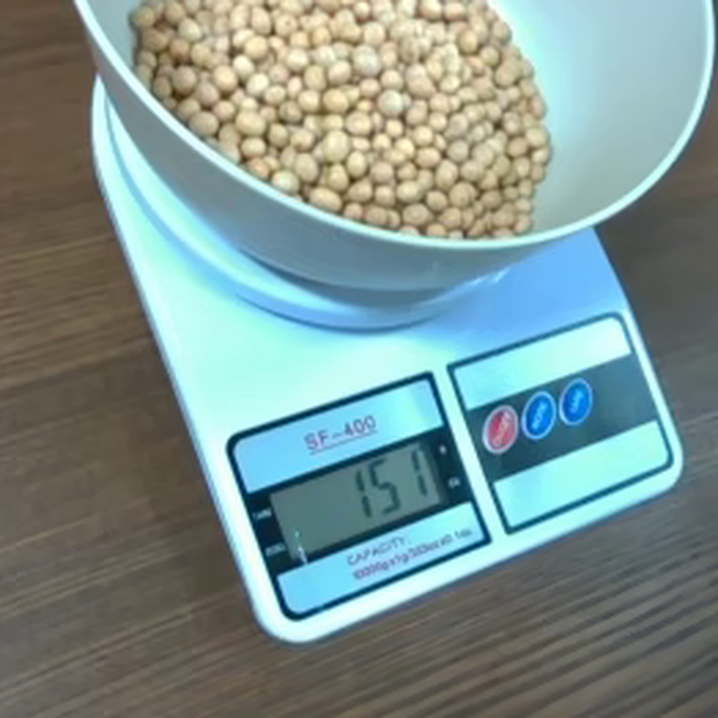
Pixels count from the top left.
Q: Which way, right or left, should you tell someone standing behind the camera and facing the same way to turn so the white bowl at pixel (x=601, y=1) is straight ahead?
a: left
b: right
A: b
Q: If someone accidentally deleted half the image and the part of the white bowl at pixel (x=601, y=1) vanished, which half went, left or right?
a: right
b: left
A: a
